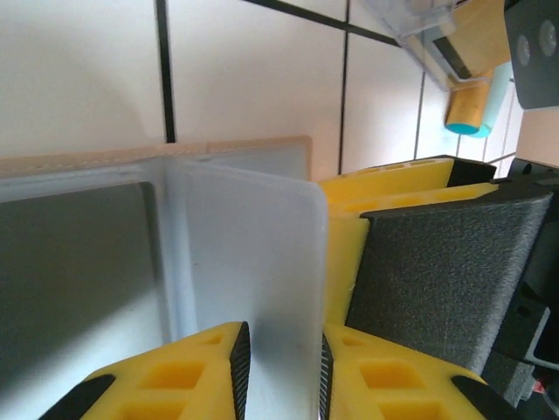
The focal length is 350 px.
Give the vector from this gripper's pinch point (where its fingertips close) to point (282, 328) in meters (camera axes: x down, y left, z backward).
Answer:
(-0.007, 0.000, 0.012)

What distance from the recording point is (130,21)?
0.097 m

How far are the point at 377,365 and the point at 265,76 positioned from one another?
111 millimetres

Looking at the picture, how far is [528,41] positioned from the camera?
0.123 meters

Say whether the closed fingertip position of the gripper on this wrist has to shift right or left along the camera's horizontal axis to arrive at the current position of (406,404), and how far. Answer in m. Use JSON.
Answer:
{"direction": "right", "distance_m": 0.020}

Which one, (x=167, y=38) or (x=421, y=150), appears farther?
(x=421, y=150)

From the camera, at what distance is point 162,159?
0.360 ft

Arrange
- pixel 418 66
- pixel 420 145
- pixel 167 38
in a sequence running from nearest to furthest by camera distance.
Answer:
pixel 167 38
pixel 418 66
pixel 420 145

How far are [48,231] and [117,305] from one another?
0.030 meters

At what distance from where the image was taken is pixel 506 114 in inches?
17.38

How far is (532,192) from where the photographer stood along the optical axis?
7.7 centimetres

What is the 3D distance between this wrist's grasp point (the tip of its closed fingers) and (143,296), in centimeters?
4.7

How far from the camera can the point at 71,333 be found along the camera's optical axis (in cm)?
9.5

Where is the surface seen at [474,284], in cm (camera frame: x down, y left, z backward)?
(1.7, -4.5, -7.9)

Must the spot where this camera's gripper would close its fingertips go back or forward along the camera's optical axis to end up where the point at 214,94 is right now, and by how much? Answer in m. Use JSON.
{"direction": "forward", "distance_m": 0.028}

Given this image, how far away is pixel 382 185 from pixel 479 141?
0.974 ft

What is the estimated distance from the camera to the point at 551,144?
1.779 feet

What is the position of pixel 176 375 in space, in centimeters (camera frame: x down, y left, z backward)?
(3.3, 2.1, -7.0)

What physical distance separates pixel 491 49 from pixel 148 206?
242 mm

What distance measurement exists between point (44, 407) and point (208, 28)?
123 mm

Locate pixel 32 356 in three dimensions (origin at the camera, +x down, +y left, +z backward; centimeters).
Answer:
(3.8, 6.4, -8.9)

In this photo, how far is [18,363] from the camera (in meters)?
0.087

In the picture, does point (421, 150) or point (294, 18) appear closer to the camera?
point (294, 18)

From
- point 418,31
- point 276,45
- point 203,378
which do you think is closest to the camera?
point 203,378

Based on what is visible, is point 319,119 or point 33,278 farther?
point 319,119

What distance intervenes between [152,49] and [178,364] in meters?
0.088

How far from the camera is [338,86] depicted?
0.565 ft
